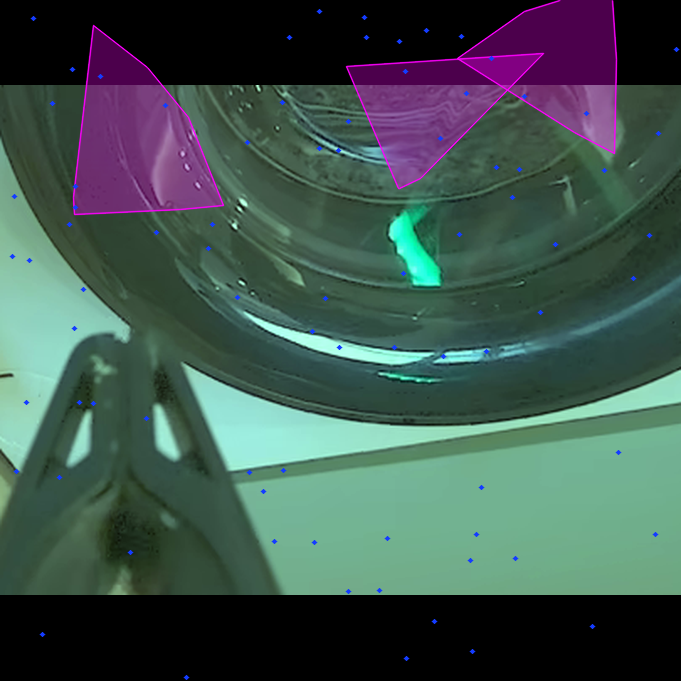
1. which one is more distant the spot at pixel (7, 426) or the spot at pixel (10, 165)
the spot at pixel (7, 426)
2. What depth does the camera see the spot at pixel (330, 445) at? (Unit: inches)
roughly 27.3 in
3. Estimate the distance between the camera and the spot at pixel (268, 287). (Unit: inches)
roughly 21.4 in
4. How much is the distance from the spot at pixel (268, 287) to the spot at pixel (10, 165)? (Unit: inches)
roughly 7.3 in
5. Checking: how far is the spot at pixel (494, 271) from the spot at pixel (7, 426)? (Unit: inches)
roughly 16.8 in
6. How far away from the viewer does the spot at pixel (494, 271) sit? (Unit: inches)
roughly 22.0 in
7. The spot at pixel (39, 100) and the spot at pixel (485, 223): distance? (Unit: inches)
roughly 11.3 in
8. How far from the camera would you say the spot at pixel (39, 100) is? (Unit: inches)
roughly 17.1 in
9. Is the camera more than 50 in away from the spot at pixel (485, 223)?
no
